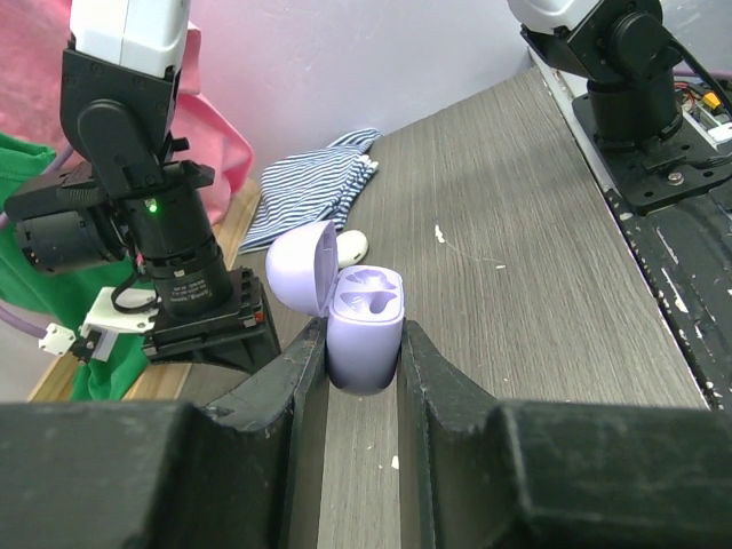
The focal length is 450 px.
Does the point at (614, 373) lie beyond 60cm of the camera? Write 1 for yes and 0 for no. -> 0
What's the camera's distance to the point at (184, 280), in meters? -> Maybe 0.326m.
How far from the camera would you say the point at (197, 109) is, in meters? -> It's about 0.568m away.
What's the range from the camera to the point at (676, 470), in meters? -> About 0.032m.
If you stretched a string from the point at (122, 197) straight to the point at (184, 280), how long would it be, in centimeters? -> Just about 7.3cm.
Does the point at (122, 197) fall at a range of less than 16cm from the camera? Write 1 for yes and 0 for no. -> 0
